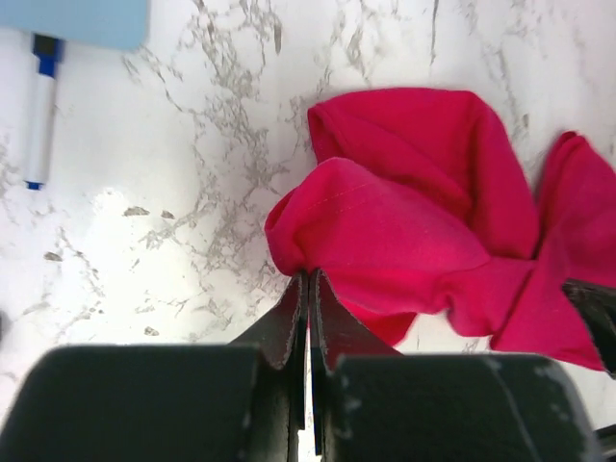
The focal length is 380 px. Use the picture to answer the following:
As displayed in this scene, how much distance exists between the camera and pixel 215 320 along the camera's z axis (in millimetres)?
299

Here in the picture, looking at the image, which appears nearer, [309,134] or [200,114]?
[200,114]

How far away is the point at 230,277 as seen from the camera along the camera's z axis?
29.7 centimetres

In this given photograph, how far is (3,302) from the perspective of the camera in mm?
250

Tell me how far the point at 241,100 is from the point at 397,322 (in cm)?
22.0

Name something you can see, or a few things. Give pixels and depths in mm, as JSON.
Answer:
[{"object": "blue-and-white marker", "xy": [38, 105], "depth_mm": 236}]

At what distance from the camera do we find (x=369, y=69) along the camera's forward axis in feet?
1.000

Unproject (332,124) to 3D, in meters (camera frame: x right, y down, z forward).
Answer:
(0.015, -0.082, 0.288)

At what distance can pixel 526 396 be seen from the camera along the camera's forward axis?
0.103 feet

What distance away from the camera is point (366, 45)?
30.0 centimetres

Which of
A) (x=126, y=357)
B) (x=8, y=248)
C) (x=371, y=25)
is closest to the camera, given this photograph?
(x=126, y=357)

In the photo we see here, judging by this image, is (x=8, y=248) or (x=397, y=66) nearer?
(x=8, y=248)

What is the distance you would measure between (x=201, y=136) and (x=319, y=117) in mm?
89

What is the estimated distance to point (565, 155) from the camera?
375 mm

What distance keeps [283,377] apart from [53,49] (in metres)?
0.276

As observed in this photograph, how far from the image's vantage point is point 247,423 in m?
0.035

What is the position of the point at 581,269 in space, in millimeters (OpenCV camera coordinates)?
(273, 38, 379)

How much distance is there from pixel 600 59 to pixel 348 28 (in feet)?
0.919
